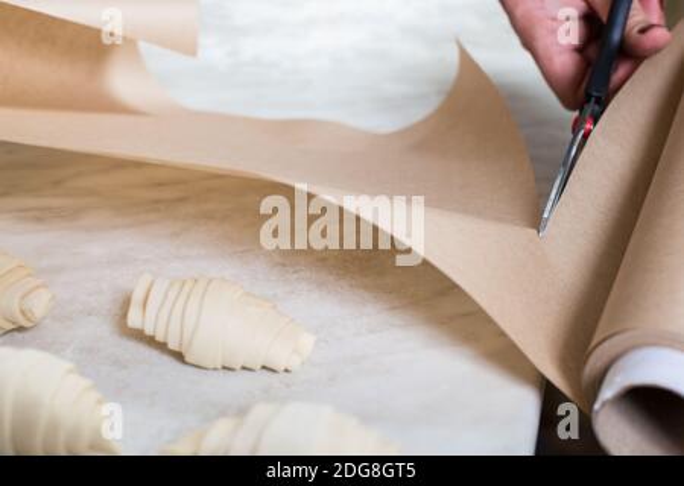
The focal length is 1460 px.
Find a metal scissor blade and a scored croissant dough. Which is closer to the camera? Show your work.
Metal scissor blade: at (563, 176), depth ≈ 89.1 cm
Scored croissant dough: at (285, 433), depth ≈ 72.0 cm
Compare the depths: 72.0 < 89.1
Answer: scored croissant dough
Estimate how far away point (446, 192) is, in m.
0.966
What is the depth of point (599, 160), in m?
0.913
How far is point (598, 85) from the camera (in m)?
0.965
